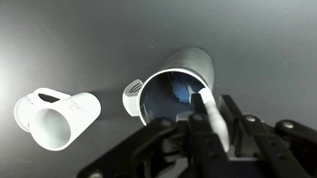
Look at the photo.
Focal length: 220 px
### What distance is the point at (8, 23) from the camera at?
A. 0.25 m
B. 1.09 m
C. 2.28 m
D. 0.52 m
D

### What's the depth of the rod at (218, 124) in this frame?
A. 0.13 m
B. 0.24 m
A

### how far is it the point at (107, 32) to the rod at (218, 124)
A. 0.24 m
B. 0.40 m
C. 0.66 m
B

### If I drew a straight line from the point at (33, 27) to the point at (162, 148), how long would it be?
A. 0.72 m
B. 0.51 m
B

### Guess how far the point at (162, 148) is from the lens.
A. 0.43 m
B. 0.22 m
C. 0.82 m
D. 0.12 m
D

